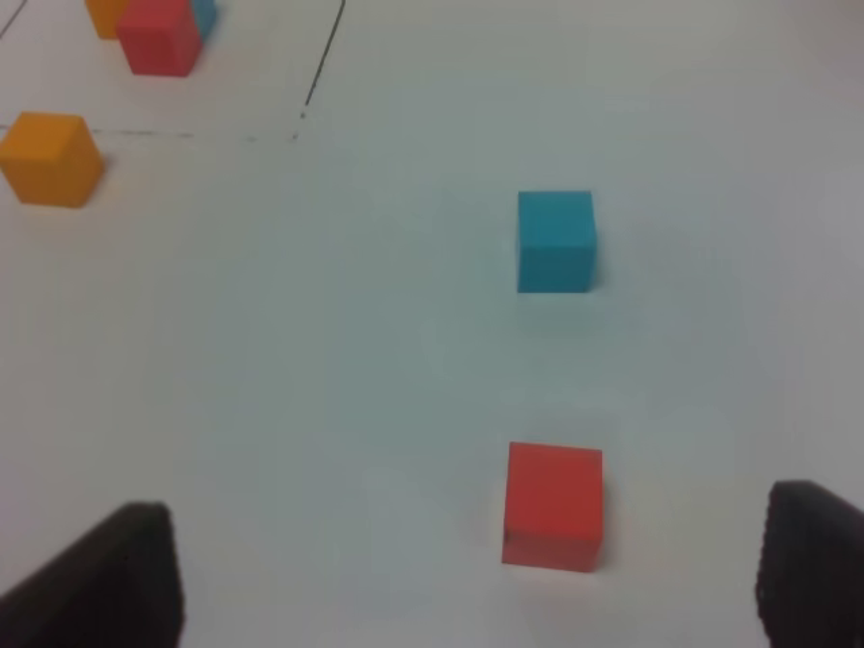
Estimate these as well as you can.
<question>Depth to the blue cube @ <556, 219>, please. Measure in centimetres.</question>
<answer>Depth: 43.4cm.</answer>
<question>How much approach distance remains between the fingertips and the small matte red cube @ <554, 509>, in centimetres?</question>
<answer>Roughly 17.7cm.</answer>
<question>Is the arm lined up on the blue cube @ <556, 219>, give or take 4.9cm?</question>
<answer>no</answer>
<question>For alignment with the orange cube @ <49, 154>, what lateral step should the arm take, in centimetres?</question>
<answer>Probably 20.7cm to the left.</answer>
